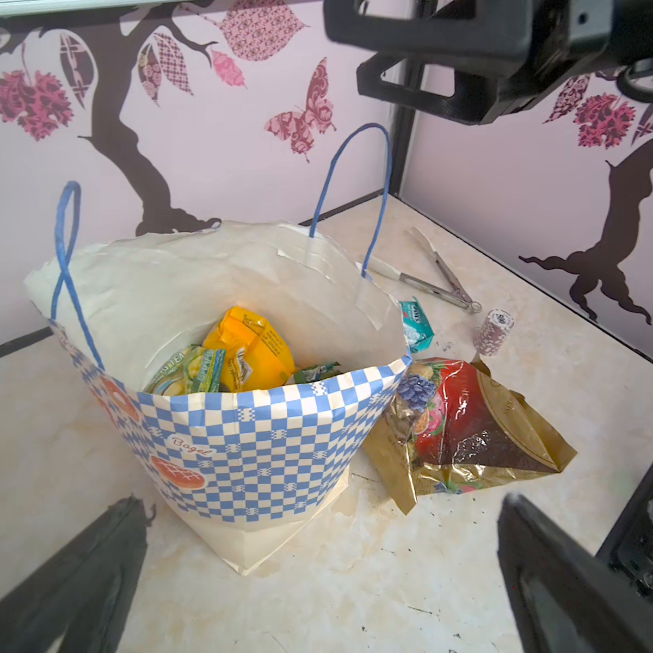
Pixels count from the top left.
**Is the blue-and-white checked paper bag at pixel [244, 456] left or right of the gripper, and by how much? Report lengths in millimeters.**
Roughly 52 mm left.

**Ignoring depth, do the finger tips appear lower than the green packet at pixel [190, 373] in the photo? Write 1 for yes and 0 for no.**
1.

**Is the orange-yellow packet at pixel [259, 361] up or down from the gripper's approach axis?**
The gripper should go down.

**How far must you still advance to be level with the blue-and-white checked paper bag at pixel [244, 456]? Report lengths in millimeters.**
132 mm along the approach axis.

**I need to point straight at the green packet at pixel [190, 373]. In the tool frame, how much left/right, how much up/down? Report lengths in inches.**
It's 6.4 in left and 7.5 in down.

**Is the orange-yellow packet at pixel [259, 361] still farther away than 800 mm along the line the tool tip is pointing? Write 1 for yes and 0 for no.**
0

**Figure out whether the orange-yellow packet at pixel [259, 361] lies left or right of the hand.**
The answer is left.

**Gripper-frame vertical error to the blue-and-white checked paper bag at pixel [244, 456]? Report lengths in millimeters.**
You'd move 122 mm down.

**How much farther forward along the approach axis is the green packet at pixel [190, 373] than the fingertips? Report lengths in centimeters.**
Roughly 32.7 cm.

